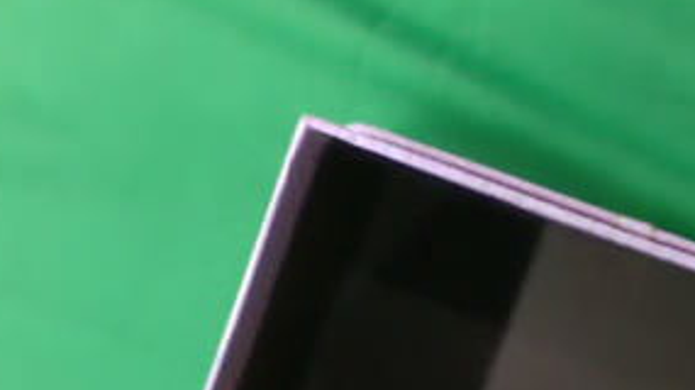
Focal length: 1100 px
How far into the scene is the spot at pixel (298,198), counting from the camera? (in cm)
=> 26
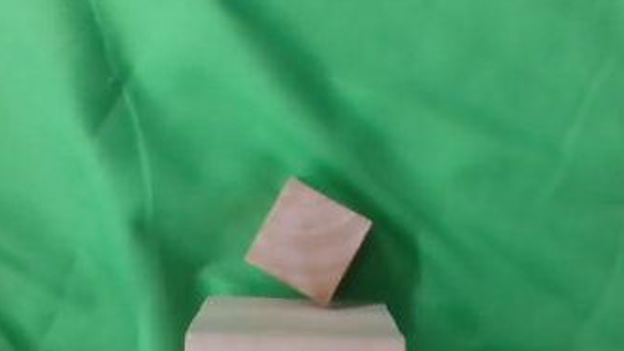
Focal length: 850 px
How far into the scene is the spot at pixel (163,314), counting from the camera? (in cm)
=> 29
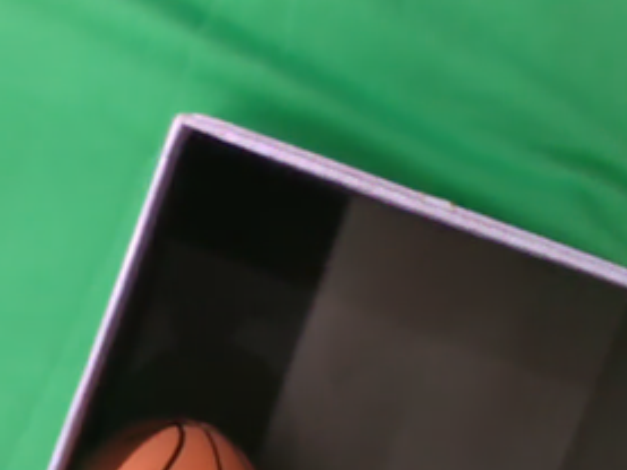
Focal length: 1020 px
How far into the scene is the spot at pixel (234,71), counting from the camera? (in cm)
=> 33
